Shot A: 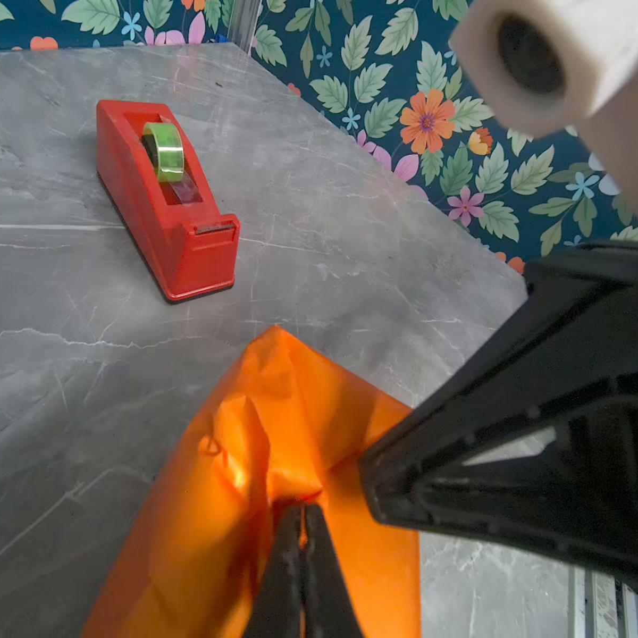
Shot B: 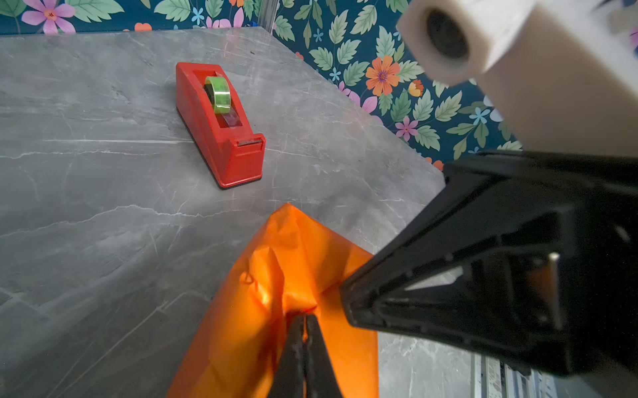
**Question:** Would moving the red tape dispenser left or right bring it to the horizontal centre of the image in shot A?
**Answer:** right

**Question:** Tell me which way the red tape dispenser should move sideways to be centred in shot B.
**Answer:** right

